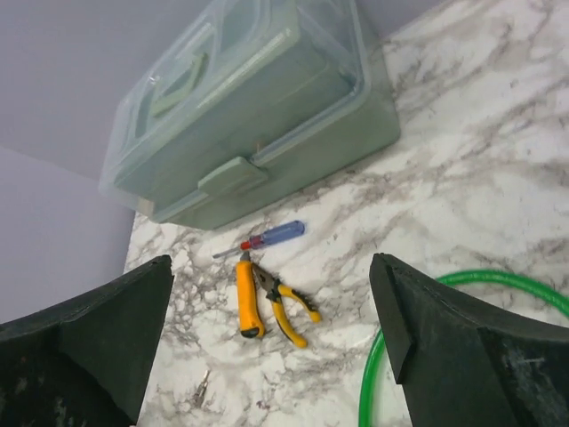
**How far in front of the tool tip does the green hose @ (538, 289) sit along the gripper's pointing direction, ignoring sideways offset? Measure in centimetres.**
Roughly 5.8 cm

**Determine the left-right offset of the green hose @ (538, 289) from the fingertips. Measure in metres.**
Right by 0.219 m

